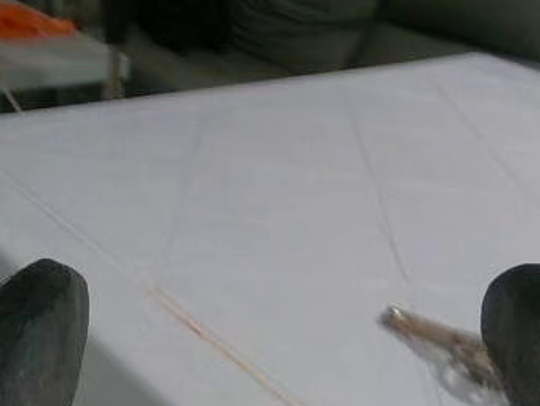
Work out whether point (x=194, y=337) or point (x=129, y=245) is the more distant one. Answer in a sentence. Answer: Of point (x=194, y=337) and point (x=129, y=245), the one with the larger depth is point (x=129, y=245).
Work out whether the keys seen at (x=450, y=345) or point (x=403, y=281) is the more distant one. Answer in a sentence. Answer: Of the keys seen at (x=450, y=345) and point (x=403, y=281), the one with the larger depth is point (x=403, y=281).
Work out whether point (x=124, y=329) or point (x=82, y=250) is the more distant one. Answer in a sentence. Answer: Of point (x=124, y=329) and point (x=82, y=250), the one with the larger depth is point (x=82, y=250).
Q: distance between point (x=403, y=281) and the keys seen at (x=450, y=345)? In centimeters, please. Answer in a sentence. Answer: Taking depth into account, point (x=403, y=281) and the keys seen at (x=450, y=345) are 5cm apart.
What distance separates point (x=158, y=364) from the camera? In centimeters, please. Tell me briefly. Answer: From the viewpoint of this photo, point (x=158, y=364) is 23cm away.
